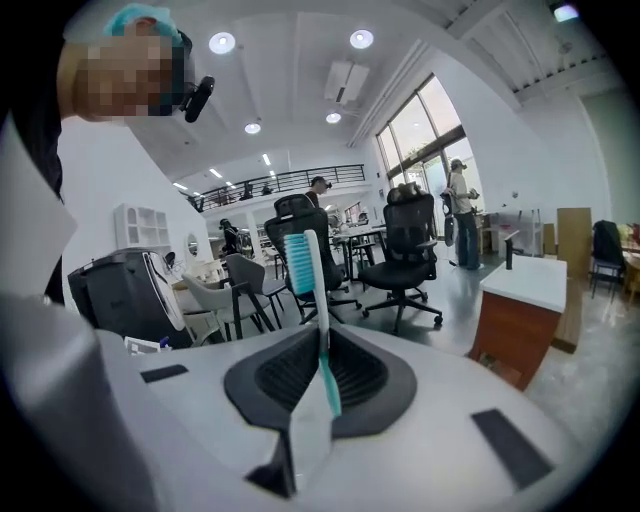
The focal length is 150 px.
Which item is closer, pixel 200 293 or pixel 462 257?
pixel 200 293

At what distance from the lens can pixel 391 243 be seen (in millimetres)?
1386

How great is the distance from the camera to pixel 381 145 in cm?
493.2

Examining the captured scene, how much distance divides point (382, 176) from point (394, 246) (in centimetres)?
493.8

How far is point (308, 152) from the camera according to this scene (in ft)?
18.599

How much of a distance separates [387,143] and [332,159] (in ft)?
7.710

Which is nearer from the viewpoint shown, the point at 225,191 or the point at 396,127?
the point at 396,127

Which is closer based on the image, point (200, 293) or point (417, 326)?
point (200, 293)

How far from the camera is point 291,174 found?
573.9 centimetres

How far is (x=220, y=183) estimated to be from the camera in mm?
5301

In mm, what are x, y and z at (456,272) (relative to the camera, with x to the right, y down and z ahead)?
(1860, 286, 1719)

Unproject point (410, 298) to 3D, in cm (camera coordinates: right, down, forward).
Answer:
(73.9, 39.8, 116.5)

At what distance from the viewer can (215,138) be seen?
4174mm

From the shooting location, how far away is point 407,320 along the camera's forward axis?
1118 mm

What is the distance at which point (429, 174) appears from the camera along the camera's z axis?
3.506 metres

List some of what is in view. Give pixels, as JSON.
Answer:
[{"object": "upright teal toothbrush", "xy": [313, 289]}]

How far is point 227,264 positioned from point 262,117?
20.870ft

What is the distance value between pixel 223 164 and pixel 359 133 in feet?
18.324
